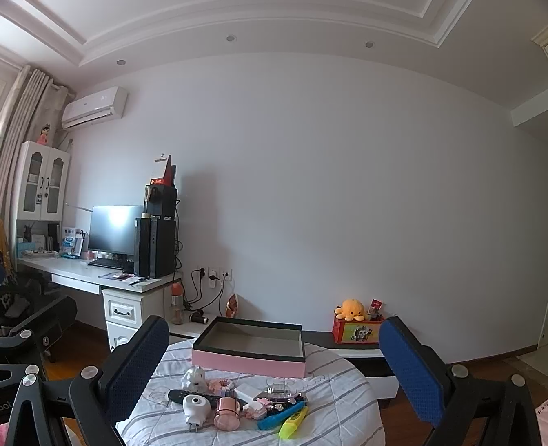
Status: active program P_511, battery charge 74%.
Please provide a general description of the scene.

The photo shows a room with a large, bare wall and a cloth-covered round table holding a box and several small objects. A desk with a monitor stands to the left, and an orange plush toy rests on a red box to the right. Black gripper parts are visible at both sides of the foreground.

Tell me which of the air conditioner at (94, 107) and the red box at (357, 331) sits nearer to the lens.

red box

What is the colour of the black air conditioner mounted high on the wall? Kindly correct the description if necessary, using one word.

White

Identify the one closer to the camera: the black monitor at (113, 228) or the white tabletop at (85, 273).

white tabletop

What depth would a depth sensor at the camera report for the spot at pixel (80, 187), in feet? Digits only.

6.0

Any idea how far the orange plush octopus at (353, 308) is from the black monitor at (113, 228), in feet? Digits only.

5.7

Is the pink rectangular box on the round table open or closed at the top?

The pink box is open at the top.

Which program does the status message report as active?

Program P_511

